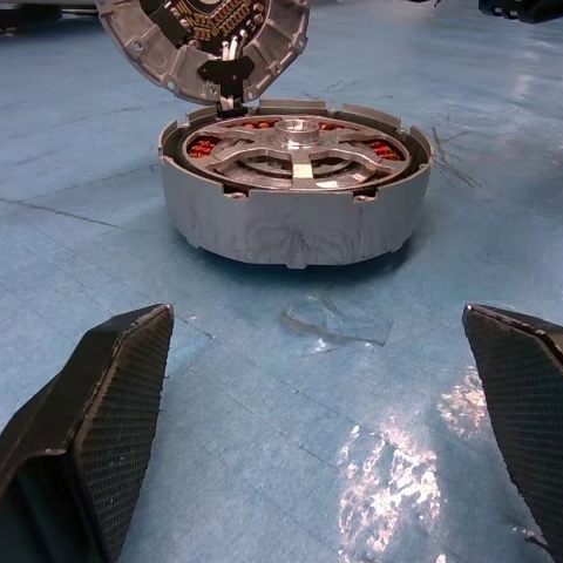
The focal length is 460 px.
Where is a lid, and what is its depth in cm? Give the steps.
Position in the image: (216, 52)
Opposite edges: (127, 56), (296, 56)
Size in the image = 296 - 127 = 169 px
Actual size ≈ 6.7 cm
Depth = focal length × actual size / size in the image = 460 × 6.7 / 169 = 18.2 cm
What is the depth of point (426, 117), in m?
0.29
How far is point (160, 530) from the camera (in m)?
0.09
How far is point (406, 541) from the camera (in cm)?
8.7
